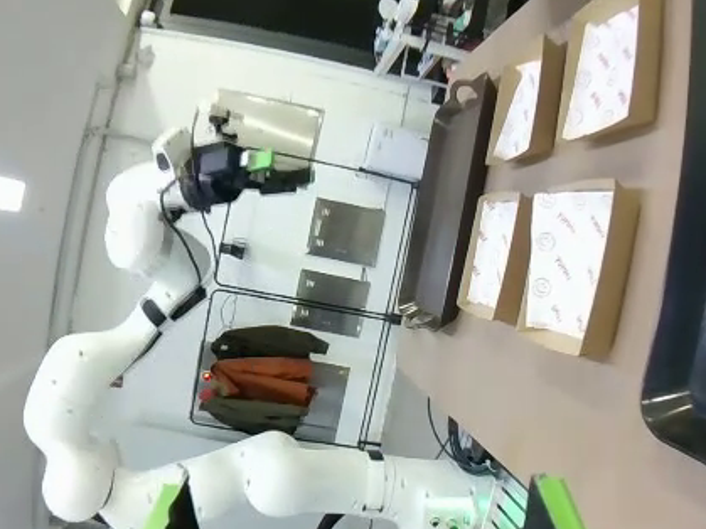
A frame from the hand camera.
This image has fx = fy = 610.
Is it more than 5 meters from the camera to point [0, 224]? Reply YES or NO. NO.
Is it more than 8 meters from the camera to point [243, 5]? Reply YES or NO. NO.
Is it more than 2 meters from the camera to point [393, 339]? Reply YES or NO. YES.
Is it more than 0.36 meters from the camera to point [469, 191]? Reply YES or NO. YES.
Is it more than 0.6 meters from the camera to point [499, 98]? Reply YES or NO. YES.
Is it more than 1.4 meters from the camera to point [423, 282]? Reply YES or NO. NO.
